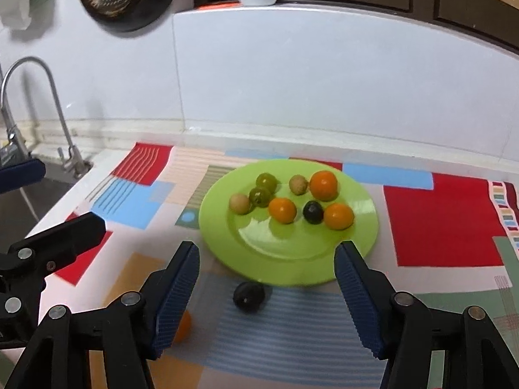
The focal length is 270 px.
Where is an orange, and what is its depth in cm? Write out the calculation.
Pixel: (322, 183)
Opposite edges: (323, 170), (323, 201)
Apparent size = 201 - 170 = 31 px
Actual size ≈ 4.0 cm
Depth = focal length · actual size / apparent size = 270 · 4.0 / 31 = 34.8 cm
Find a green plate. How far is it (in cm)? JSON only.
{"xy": [271, 252], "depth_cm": 29.0}
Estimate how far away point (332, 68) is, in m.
0.356
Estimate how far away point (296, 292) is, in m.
0.252
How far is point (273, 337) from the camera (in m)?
0.211
